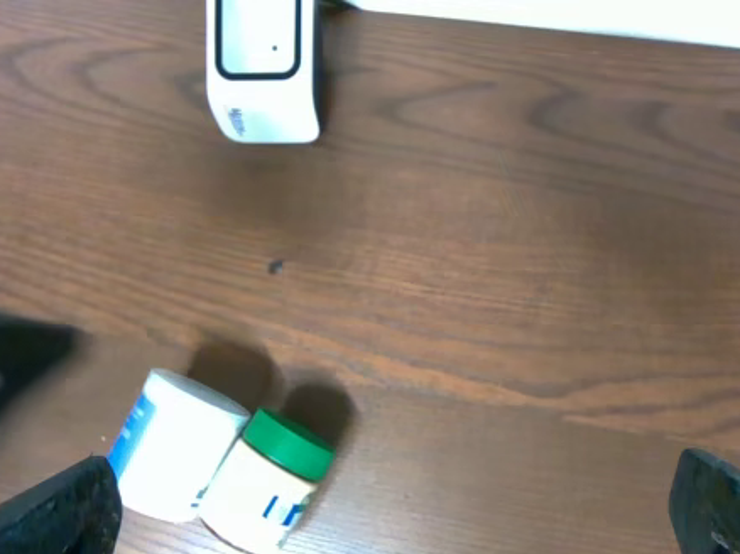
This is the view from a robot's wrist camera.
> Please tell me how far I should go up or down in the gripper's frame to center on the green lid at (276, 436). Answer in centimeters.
Down by 17.2 centimeters.
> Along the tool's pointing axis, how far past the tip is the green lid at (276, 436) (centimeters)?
23.5 centimeters.
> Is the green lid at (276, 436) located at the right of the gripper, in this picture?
No.
